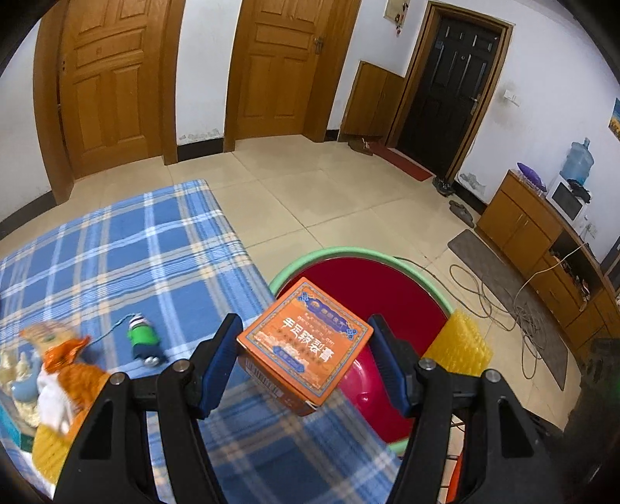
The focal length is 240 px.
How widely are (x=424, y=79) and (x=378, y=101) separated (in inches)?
27.22

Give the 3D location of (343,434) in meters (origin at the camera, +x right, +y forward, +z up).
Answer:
(0.026, 0.139, -0.131)

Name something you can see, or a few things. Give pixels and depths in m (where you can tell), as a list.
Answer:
- foam net (461, 345)
- blue plaid cloth (136, 252): 0.210 m
- small green toy (143, 341): 0.138 m
- orange wrapper (63, 354)
- orange printed box (306, 345): 0.094 m

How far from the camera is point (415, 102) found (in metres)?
2.078

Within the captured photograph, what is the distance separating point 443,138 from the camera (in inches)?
78.12

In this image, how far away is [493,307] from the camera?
1037mm

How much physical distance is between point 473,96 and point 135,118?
2.912 meters

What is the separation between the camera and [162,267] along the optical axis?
20.7 centimetres

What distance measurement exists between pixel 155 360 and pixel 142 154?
6.008 feet

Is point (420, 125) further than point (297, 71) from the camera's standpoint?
Yes

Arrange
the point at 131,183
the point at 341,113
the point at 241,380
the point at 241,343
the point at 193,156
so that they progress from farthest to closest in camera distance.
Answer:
the point at 341,113 → the point at 193,156 → the point at 131,183 → the point at 241,380 → the point at 241,343

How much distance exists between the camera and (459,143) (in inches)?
72.67

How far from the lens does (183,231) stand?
245mm

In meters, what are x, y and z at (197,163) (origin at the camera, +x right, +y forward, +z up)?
(-0.756, 1.425, 0.639)

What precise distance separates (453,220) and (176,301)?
1925 millimetres

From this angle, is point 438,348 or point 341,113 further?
point 341,113

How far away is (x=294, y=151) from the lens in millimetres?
1791

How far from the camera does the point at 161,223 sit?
245 millimetres
